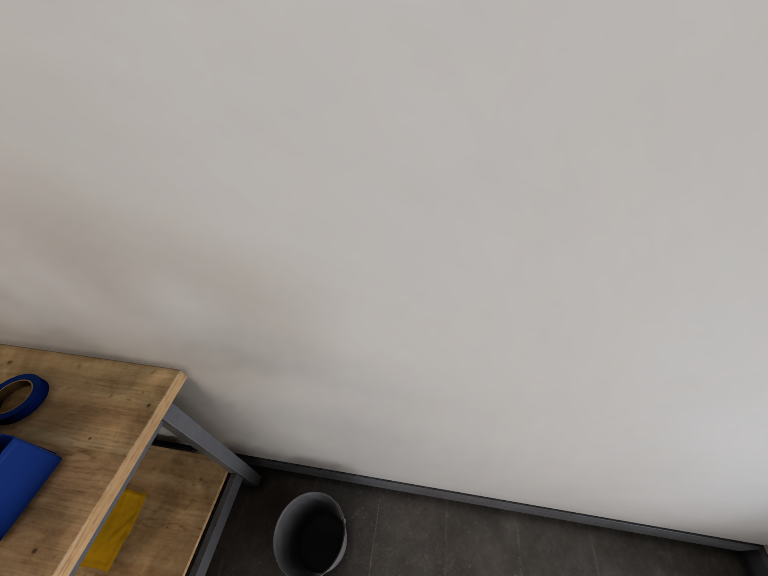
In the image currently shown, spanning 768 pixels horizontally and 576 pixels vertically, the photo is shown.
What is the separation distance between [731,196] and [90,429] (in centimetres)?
112.2

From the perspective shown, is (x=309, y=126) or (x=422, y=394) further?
(x=422, y=394)

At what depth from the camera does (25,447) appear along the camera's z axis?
613mm

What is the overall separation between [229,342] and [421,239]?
48.5 cm

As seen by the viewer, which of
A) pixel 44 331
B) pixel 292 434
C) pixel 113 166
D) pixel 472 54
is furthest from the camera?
pixel 292 434

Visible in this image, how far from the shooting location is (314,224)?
40.8 centimetres

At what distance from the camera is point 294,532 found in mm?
1270

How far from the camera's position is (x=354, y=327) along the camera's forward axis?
564 millimetres

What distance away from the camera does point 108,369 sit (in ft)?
2.695

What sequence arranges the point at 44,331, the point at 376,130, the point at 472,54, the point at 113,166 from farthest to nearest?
1. the point at 44,331
2. the point at 113,166
3. the point at 376,130
4. the point at 472,54

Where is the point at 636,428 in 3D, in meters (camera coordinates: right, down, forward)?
(0.517, 0.287, 0.677)

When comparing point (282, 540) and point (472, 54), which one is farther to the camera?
point (282, 540)

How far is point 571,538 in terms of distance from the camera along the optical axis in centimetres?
129.8

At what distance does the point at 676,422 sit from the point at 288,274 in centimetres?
76.7

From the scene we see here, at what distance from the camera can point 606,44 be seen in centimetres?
24.0

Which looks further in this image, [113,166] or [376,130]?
[113,166]

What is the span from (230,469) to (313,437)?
405 millimetres

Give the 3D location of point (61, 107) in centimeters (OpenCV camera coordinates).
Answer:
(-33.6, -18.8, 34.4)

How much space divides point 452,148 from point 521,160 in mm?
66

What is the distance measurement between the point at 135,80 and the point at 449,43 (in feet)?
0.952

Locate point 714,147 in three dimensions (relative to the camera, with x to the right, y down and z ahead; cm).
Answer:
(27.7, -11.8, 27.8)

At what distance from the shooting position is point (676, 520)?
1.136 meters

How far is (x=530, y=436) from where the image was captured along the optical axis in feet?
2.603
